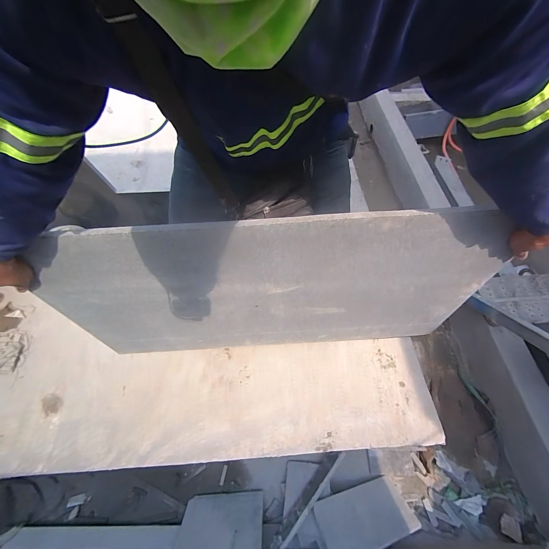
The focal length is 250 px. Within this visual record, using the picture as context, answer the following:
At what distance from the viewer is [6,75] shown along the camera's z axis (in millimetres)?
212

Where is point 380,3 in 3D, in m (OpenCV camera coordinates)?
(0.077, -0.198, 0.185)

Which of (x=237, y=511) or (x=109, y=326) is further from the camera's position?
(x=237, y=511)

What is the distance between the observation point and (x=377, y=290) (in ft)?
2.245

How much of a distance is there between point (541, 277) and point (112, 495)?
1984mm

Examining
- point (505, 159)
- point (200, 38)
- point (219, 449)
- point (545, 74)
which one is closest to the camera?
point (200, 38)

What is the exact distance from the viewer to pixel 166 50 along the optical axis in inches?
8.47

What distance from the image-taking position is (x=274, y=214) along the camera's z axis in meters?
0.519

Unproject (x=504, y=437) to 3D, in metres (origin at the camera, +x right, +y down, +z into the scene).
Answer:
(0.884, 0.625, 0.974)

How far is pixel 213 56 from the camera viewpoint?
0.458ft

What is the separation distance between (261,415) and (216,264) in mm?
654

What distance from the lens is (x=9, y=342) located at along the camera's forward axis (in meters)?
1.036

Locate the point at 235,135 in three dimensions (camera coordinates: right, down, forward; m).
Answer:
(-0.053, -0.190, 0.348)

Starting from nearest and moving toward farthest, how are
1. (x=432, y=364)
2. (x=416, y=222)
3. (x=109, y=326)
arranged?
(x=416, y=222) → (x=109, y=326) → (x=432, y=364)

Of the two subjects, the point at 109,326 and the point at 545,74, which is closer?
the point at 545,74

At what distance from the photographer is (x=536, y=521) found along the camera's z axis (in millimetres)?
878

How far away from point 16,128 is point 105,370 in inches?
39.44

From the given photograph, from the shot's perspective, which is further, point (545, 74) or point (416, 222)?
point (416, 222)

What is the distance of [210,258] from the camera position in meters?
0.549

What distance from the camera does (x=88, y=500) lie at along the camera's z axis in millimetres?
964

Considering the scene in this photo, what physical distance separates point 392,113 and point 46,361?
241.4cm

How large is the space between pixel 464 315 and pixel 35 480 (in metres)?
1.891

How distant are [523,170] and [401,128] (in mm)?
1667
